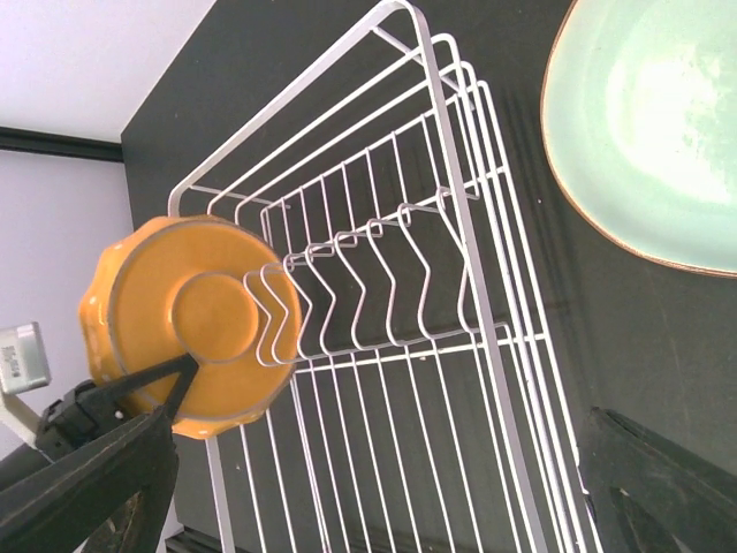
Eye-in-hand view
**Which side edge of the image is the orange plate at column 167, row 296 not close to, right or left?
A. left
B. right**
B. right

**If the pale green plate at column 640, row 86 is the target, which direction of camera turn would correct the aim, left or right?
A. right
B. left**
A. right

